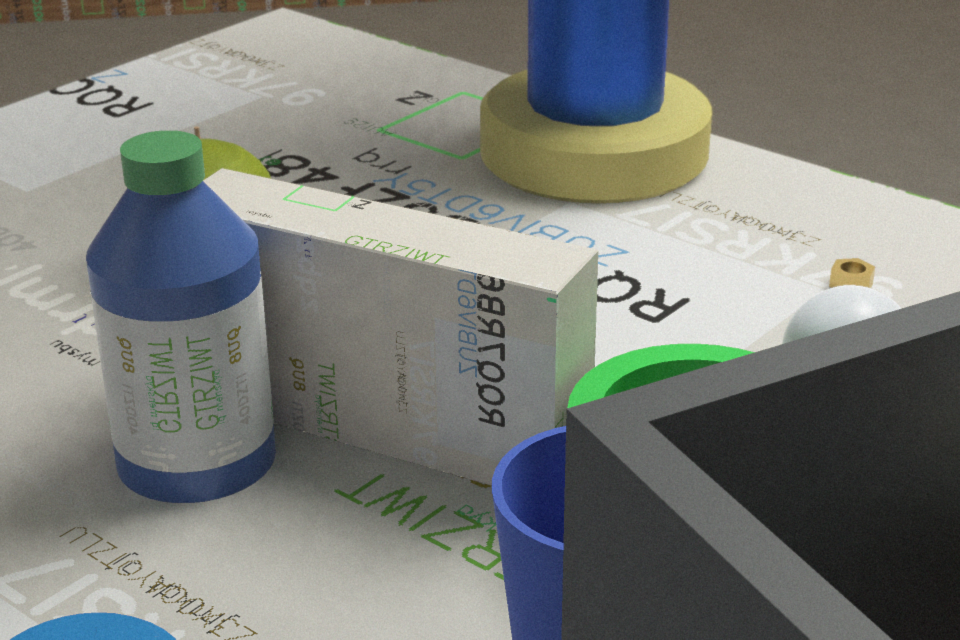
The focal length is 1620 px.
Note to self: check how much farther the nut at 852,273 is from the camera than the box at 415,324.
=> 154mm.
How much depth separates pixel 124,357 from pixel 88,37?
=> 2562mm.
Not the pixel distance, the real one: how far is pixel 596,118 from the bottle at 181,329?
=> 344mm.
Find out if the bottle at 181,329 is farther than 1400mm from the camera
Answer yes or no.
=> No.
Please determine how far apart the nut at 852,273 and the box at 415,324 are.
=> 258mm.
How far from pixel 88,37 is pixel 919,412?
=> 2947mm.
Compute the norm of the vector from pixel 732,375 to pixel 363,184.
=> 528mm.
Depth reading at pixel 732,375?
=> 396mm.
